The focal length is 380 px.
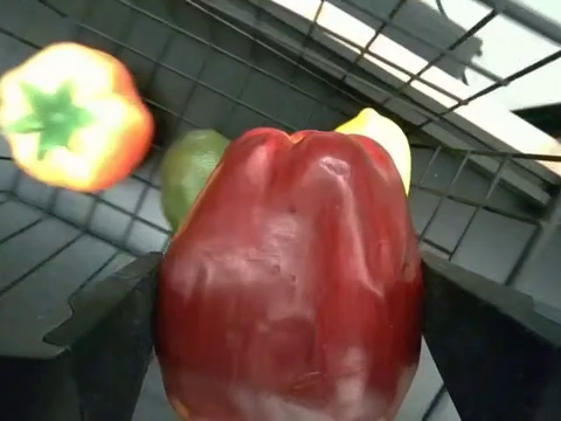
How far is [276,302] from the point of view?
0.269 feet

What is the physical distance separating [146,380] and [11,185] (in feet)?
0.571

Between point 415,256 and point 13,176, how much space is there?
279 mm

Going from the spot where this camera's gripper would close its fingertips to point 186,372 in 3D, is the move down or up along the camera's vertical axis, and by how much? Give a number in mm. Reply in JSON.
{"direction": "down", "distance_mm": 20}

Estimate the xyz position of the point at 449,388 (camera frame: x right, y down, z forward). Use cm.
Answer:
(3.9, 4.1, 9.0)

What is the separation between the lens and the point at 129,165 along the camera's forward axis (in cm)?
21.8

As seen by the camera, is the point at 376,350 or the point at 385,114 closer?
the point at 376,350

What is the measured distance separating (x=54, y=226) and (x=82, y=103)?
112mm

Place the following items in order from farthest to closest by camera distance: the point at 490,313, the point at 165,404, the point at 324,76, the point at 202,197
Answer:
the point at 165,404, the point at 324,76, the point at 202,197, the point at 490,313

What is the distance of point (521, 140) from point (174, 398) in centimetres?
26.7

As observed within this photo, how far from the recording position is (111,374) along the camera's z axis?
0.234 ft

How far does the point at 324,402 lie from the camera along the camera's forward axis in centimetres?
8.2

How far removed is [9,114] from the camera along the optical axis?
19.5 centimetres

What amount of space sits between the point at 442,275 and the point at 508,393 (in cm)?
2.7

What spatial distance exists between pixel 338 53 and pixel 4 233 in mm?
263

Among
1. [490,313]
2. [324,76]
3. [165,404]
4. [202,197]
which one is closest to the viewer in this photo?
[490,313]

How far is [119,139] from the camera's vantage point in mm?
204

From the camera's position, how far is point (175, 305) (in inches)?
3.49

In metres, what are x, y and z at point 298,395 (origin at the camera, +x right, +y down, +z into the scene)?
(0.004, 0.040, 0.082)

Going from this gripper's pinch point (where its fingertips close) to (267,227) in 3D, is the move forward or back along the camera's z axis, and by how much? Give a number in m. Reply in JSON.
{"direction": "back", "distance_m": 0.024}

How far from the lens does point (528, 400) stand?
6.8cm

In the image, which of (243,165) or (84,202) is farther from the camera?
(84,202)

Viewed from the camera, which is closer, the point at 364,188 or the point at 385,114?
the point at 364,188

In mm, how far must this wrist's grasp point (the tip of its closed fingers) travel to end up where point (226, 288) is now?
30

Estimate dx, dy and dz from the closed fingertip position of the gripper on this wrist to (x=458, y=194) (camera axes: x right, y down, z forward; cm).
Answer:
(11.9, -2.9, 16.3)

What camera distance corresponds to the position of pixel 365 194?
0.286 feet

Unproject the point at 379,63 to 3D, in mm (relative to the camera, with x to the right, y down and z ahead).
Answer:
(62, -92, 243)
